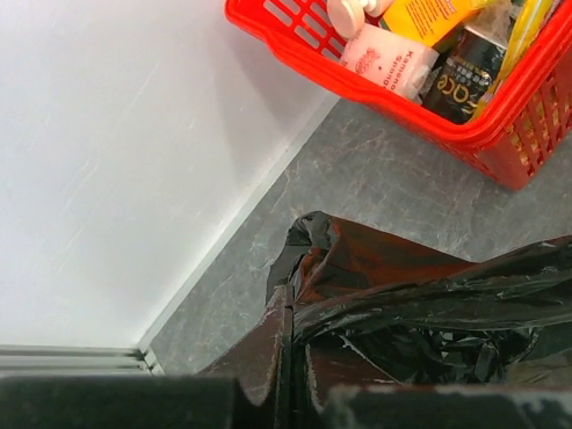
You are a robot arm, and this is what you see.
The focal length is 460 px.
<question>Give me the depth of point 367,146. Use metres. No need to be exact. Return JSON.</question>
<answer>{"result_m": 0.62}</answer>
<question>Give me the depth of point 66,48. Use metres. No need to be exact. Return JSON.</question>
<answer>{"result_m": 0.46}</answer>
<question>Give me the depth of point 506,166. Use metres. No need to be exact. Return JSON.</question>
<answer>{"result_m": 0.39}</answer>
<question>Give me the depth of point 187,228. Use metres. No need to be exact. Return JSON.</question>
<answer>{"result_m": 0.70}</answer>
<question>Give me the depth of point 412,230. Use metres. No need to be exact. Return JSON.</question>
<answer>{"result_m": 0.55}</answer>
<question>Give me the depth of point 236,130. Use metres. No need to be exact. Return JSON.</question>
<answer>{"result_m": 0.64}</answer>
